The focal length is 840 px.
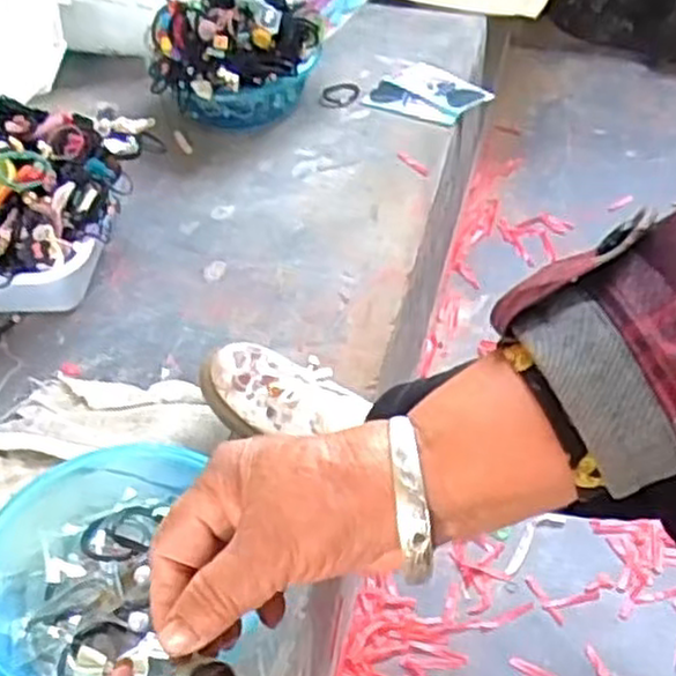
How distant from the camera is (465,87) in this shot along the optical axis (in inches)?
47.15

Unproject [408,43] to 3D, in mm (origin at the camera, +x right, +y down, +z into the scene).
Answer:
(108, -442, 1325)

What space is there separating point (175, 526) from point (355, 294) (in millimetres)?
627

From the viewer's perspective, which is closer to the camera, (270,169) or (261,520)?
(261,520)

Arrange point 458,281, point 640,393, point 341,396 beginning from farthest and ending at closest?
1. point 458,281
2. point 341,396
3. point 640,393

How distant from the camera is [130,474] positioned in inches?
28.90

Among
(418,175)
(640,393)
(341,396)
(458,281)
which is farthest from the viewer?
(458,281)

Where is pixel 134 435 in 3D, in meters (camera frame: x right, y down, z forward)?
(-0.193, 0.093, 0.796)

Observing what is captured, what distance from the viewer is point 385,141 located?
112.7 cm

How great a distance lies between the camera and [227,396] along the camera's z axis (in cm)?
72.4

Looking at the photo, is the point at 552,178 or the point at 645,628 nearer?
the point at 645,628

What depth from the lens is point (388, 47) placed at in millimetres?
1309

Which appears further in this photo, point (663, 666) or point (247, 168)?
point (247, 168)

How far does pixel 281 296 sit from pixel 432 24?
0.641m

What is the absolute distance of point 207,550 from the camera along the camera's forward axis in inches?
12.20

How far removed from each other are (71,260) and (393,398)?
40.2 cm

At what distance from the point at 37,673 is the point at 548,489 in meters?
0.471

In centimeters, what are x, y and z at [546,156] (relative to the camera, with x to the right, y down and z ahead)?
(34.6, -29.7, 142.5)

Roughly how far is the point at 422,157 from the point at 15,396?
1.895 feet

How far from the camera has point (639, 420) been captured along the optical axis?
0.936 ft

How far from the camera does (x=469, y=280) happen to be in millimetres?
1214

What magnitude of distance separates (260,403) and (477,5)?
1434mm

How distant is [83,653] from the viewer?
59.2 centimetres
